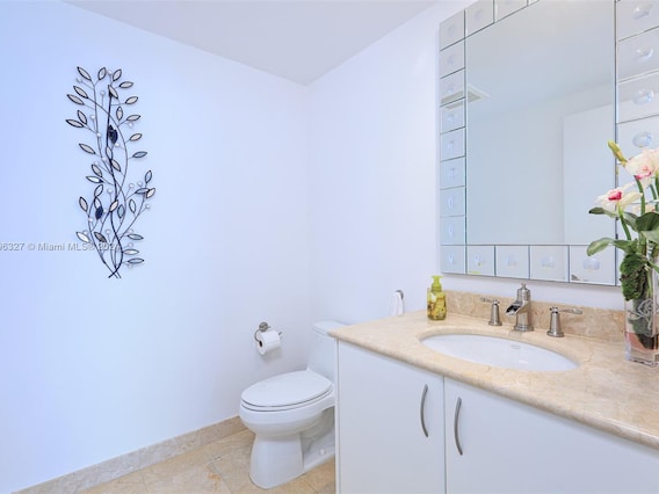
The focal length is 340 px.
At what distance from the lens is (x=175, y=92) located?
192 centimetres

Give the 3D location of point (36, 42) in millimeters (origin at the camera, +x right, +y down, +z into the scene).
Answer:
(-1314, -922, 1565)

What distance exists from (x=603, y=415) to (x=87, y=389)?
204cm

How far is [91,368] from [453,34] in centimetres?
230

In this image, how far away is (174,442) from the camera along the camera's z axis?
1.90 meters

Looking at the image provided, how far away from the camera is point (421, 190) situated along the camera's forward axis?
162 centimetres

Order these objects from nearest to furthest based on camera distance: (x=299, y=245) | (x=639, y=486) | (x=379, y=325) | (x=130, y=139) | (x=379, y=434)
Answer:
(x=639, y=486) < (x=379, y=434) < (x=379, y=325) < (x=130, y=139) < (x=299, y=245)

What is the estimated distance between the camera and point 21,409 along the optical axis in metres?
1.55

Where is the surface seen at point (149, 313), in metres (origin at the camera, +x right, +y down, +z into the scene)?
(-0.96, 0.36, 1.84)

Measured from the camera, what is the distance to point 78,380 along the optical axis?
166cm

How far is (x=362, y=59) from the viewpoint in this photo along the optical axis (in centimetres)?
193

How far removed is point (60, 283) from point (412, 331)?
161 cm

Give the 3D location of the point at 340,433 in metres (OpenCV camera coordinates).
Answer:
(0.04, 0.70, 1.27)

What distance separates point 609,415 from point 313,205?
195 centimetres

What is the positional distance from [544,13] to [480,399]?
1349 mm

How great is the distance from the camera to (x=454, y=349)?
1.24m

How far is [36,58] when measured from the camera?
61.6 inches

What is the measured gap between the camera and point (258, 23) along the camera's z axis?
1.73 meters

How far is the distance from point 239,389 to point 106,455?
701 millimetres

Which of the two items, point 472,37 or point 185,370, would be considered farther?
point 185,370

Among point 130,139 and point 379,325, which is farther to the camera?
point 130,139

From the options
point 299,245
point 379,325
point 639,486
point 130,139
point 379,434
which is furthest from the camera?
point 299,245

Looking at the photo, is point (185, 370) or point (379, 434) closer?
point (379, 434)
